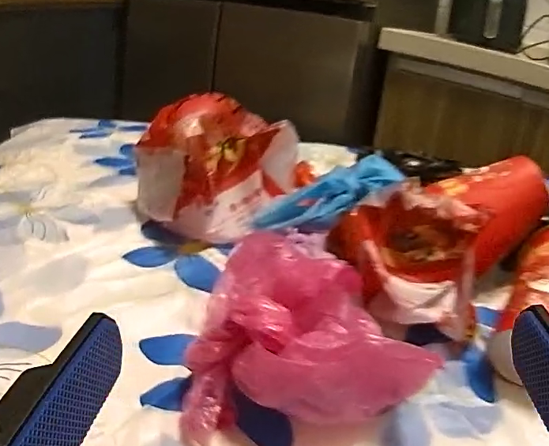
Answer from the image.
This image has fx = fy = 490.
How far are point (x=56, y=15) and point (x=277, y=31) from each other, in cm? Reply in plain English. Straight line: 61.8 cm.
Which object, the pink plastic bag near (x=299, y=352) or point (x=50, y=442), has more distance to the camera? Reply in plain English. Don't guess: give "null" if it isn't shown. The pink plastic bag near (x=299, y=352) sits farther back.
